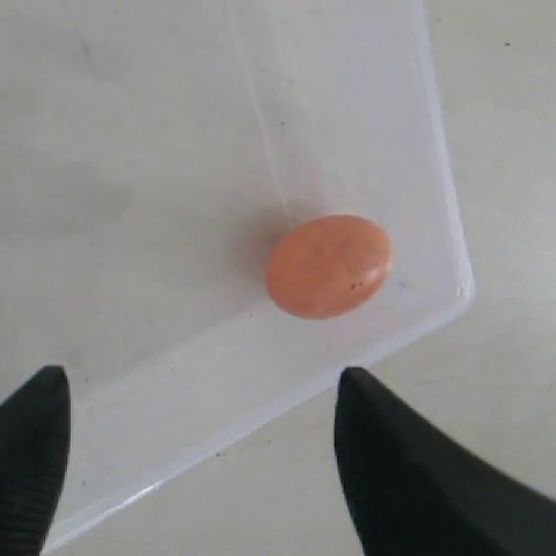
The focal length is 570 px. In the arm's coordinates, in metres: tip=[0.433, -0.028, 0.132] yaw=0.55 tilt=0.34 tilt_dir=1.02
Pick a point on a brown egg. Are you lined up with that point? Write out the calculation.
Brown egg: pixel (329, 265)
Spot straight below the gripper: (113, 264)
Gap right in the image ≈ 0.083 m
Gap up in the image ≈ 0.005 m
Image right, in the arm's axes = (cos(yaw), sin(yaw)) = (cos(0.55), sin(0.55)) = (0.853, 0.523)
Image up, in the arm's axes = (-sin(yaw), cos(yaw)) = (-0.523, 0.853)
Move = gap right · image right + gap up · image up = 0.083 · (0.853, 0.523) + 0.005 · (-0.523, 0.853) = (0.068, 0.048) m
Goal = tip + move = (0.433, -0.028) + (0.068, 0.048) = (0.501, 0.020) m
Distance to move = √(0.068² + 0.048²) = 0.083 m
Lined up (within 0.02 m)? 0.083 ≥ 0.02, so no
